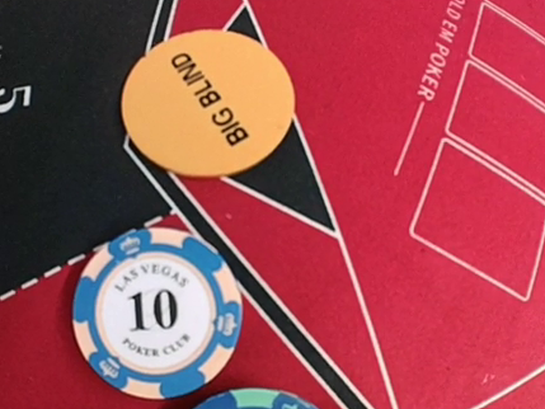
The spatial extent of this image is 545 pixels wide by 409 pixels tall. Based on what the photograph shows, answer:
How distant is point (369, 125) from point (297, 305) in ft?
0.187

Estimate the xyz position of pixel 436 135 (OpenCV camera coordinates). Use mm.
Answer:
(51, -22, 126)

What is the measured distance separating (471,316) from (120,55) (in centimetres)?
13.1

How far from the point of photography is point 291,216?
4.46 inches

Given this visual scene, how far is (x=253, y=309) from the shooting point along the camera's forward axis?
10.5 centimetres

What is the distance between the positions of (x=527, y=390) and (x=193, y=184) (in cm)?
11.6

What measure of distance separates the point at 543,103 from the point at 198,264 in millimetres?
137

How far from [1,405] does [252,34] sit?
0.434ft

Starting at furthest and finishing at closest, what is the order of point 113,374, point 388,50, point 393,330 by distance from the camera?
point 388,50 > point 393,330 > point 113,374

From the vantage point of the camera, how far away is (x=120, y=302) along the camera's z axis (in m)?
0.092

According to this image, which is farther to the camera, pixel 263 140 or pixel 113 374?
pixel 263 140

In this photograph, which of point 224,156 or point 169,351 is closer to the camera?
point 169,351

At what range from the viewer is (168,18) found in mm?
129

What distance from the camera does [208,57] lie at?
12.1cm

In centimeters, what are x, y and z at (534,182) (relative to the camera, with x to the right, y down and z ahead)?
(8.8, -0.9, 12.6)

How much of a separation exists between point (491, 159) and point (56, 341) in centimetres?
13.9

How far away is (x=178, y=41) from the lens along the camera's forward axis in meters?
0.122

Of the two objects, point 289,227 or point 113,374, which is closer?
point 113,374

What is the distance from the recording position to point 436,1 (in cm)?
14.6

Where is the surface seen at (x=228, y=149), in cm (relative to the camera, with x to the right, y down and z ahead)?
(-1.2, -1.5, 11.3)

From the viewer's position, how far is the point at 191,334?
92mm

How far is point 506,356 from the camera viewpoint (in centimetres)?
10.8

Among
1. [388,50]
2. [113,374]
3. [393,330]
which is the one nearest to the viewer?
[113,374]
